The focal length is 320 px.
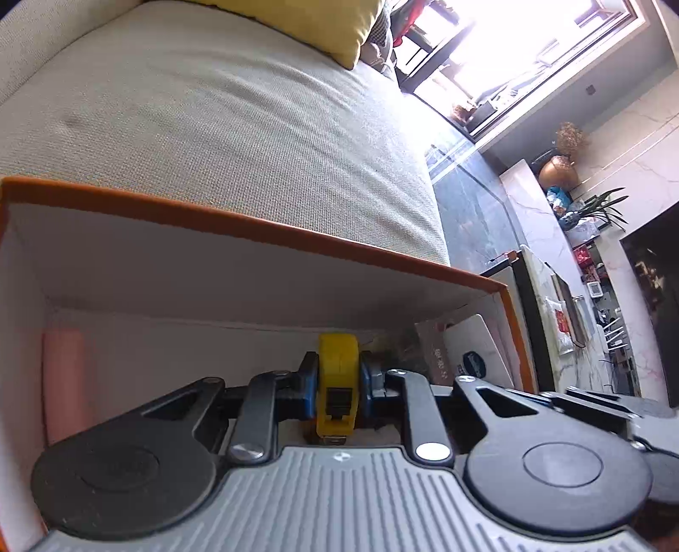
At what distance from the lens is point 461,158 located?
2.041 m

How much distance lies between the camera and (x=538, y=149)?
2196mm

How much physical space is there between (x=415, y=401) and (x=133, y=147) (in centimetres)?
23.9

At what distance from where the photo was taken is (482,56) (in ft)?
7.798

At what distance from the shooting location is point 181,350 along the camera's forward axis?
0.154 m

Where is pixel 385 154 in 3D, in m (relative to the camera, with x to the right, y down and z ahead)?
(0.058, -0.172, 0.382)

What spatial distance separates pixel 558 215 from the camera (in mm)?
1969

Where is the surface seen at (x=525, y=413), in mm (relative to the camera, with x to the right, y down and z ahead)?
(52, 35, 72)

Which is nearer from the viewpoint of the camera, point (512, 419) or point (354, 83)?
point (512, 419)

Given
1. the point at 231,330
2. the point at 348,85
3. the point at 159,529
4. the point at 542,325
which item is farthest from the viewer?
the point at 542,325

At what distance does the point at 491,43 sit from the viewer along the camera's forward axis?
2.211 metres

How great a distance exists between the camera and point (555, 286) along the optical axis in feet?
2.402

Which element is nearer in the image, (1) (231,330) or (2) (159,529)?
(2) (159,529)

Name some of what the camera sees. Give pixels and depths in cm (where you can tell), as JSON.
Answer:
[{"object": "orange box", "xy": [254, 221]}, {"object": "yellow tape measure", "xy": [337, 382], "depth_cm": 12.4}]

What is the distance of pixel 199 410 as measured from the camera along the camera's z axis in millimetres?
73

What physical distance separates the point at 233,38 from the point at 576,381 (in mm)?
996

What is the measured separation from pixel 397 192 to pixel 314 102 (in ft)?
0.492

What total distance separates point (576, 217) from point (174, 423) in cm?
262.9
